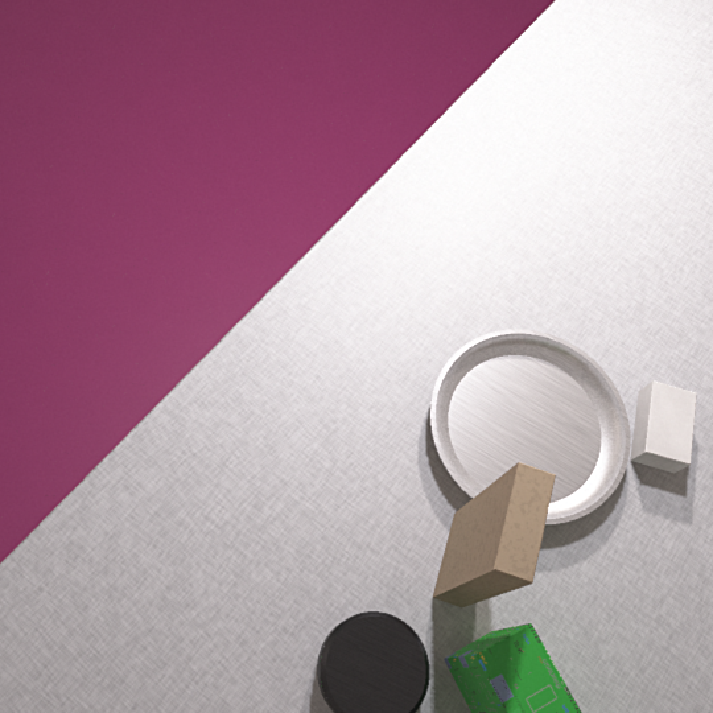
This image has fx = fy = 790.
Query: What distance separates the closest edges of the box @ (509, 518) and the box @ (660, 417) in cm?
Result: 15.4
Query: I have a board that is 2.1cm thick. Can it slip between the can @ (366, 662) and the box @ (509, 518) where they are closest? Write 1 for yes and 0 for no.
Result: 1
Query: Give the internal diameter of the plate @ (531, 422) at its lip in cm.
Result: 17.3
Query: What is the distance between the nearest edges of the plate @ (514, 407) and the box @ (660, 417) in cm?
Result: 1.0
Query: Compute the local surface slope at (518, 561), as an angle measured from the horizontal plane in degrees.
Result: 0
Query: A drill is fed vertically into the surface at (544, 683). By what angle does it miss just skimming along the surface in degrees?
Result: 90
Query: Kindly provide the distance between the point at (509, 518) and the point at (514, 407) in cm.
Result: 22.9
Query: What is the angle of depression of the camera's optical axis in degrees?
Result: 66
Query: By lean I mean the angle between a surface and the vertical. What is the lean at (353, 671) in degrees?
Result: 90
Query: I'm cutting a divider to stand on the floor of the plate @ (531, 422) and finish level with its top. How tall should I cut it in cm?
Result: 1.6
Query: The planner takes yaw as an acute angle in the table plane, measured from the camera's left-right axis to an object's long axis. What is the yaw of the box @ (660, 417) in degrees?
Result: 76
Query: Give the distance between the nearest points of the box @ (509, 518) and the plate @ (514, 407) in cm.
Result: 0.7
